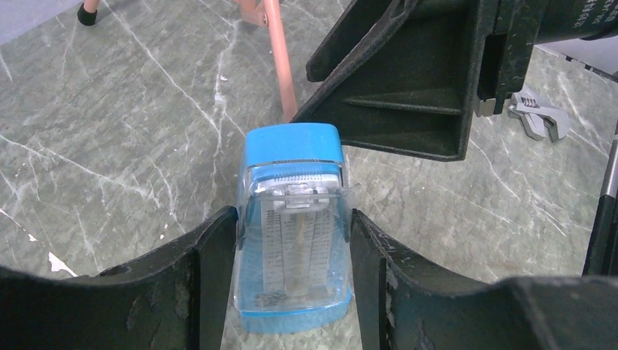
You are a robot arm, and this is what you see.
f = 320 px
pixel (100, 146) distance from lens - 0.339 m
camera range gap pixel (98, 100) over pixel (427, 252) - 0.054 m
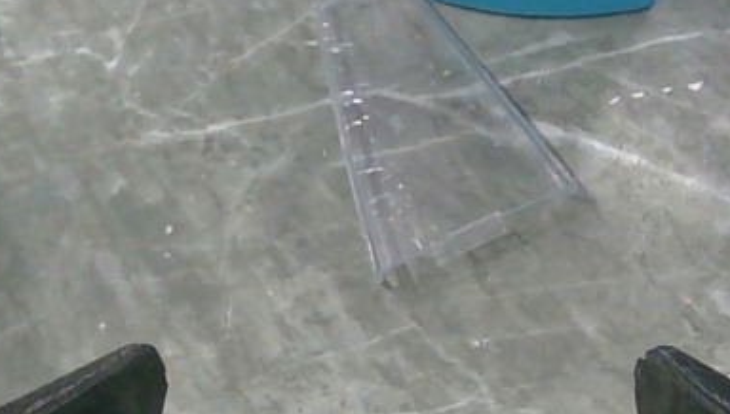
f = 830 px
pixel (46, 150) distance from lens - 0.368 m
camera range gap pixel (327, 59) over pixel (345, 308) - 0.051 m
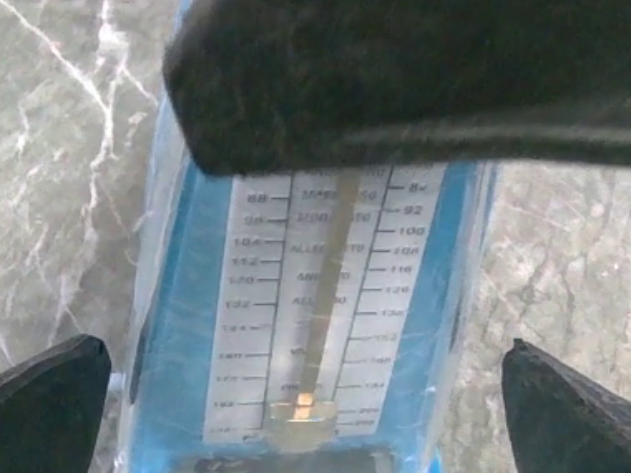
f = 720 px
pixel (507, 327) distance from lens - 0.289 m
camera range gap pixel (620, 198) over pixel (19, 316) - 0.077 m
